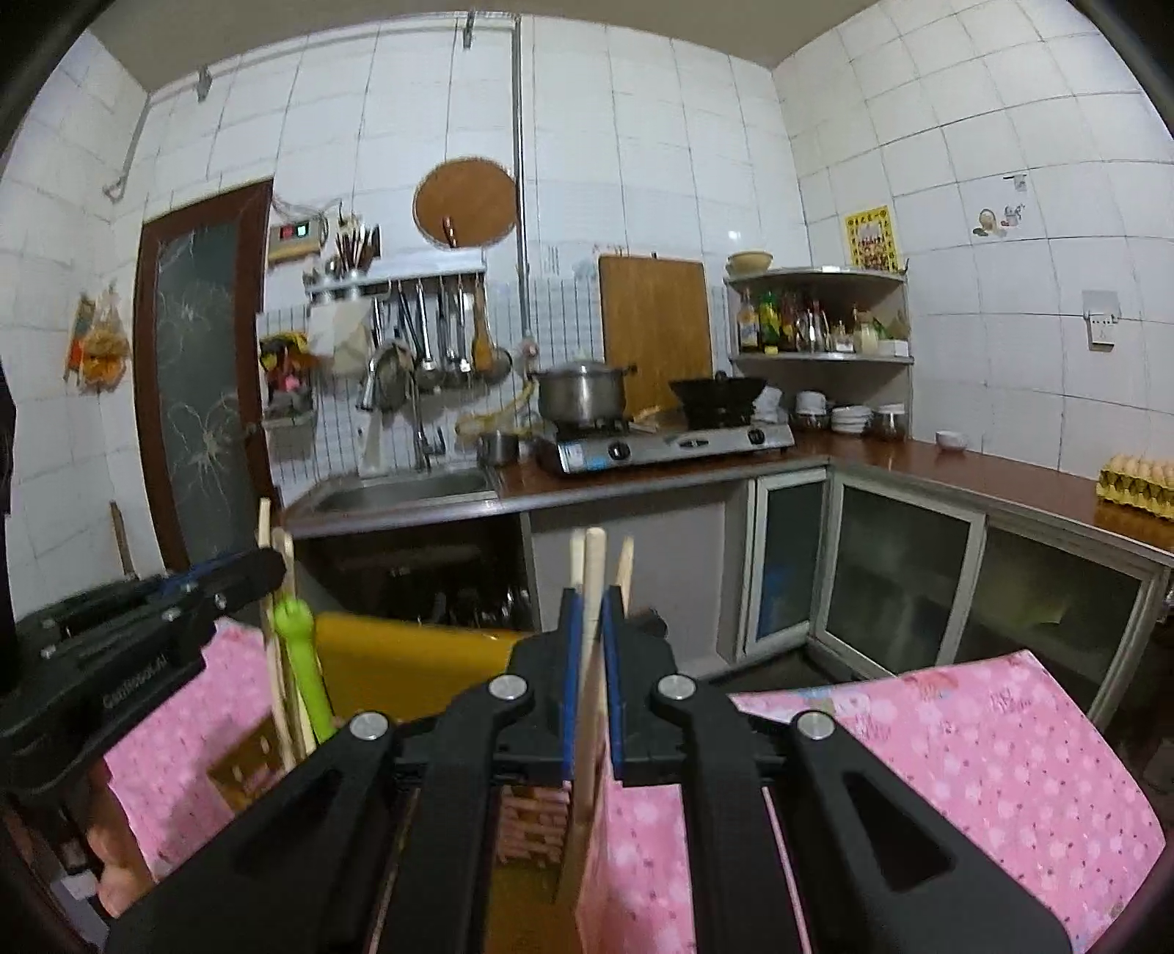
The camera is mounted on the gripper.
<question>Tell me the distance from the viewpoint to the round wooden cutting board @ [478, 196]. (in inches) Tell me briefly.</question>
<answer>50.5 in or so.</answer>
